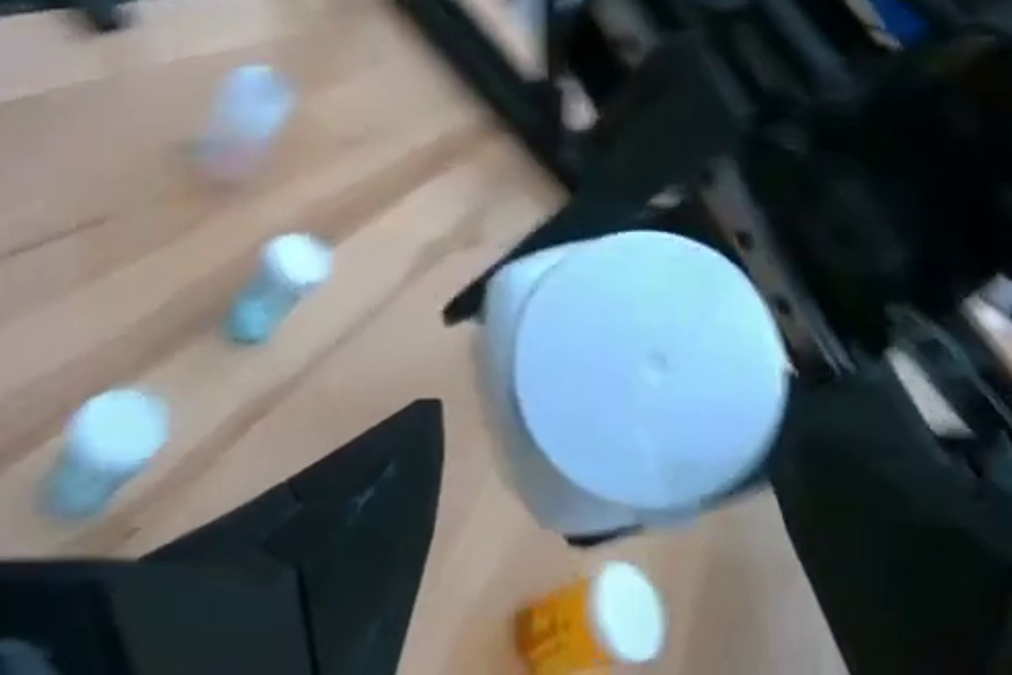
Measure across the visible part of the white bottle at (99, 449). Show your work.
Physical span ≈ 2.5 cm
Edges: (69, 422), (128, 476)
Span in pixels = √((128 - 69)² + (476 - 422)²) = 80 px
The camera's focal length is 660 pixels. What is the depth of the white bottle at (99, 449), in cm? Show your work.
Distance = focal length · physical span / span in pixels = 660 · 2.5 / 80 = 20.6 cm
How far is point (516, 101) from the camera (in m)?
0.591
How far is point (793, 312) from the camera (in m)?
0.167
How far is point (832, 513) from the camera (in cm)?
8.5
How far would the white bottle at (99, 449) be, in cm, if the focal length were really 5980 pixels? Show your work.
Distance = focal length · physical span / span in pixels = 5980 · 2.5 / 80 = 186.9 cm
